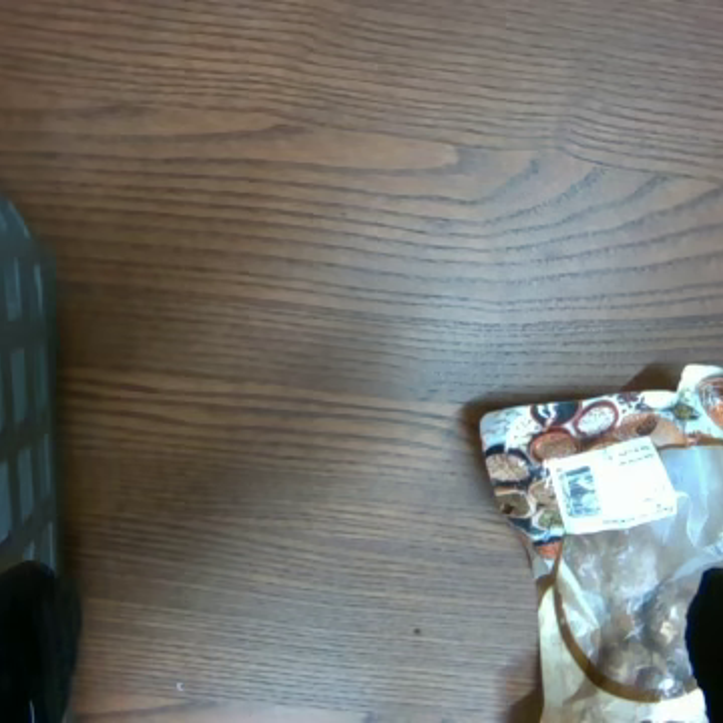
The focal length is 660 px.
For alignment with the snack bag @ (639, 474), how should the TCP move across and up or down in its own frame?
Move the gripper 115 mm to the right and 98 mm down.

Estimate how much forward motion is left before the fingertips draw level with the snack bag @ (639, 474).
166 mm along the approach axis.

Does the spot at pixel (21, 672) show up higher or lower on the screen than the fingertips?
The spot at pixel (21, 672) is lower in the image.

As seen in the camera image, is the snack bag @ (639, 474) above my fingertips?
Yes.

